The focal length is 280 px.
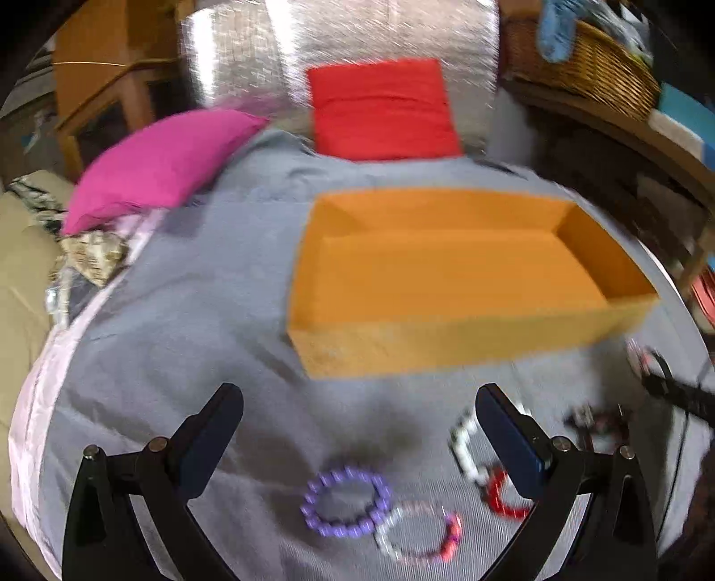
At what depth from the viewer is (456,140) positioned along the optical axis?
0.634 meters

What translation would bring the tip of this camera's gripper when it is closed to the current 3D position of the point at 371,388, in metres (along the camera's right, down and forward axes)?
(0.011, 0.028, 0.074)

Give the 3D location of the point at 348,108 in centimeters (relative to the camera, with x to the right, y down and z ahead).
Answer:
(-2.5, -53.7, 60.2)

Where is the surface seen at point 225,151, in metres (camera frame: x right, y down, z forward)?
(-0.231, -0.272, 0.382)

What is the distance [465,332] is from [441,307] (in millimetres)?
79

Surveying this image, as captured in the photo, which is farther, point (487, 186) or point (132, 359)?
point (487, 186)

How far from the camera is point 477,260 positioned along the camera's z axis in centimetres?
29.2

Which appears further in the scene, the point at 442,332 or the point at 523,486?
the point at 442,332

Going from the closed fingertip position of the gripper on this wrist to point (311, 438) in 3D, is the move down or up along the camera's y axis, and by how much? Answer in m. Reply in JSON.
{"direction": "down", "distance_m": 0.060}

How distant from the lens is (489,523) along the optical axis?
0.124 metres

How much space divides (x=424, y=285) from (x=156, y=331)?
1.004ft

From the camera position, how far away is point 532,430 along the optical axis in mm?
68

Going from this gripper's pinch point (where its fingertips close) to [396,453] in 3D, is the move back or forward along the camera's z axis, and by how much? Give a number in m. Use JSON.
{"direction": "forward", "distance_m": 0.039}

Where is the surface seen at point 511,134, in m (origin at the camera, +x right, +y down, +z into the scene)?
(0.581, -0.651, 0.760)

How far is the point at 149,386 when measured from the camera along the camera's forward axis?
208mm

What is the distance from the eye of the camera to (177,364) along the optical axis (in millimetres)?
227

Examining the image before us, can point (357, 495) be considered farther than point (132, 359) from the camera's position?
No

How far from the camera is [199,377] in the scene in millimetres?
218

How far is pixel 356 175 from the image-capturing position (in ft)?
1.554

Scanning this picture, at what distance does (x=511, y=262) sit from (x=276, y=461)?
0.314 m

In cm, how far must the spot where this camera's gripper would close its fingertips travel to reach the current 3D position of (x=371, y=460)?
8.0

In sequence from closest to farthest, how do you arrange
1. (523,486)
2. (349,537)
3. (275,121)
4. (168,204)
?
(523,486), (349,537), (168,204), (275,121)

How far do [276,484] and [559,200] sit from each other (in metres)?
0.454

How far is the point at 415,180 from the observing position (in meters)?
0.466

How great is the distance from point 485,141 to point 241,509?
112.2cm

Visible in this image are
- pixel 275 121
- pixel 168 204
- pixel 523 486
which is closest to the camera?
pixel 523 486

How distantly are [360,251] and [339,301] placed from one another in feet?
0.273
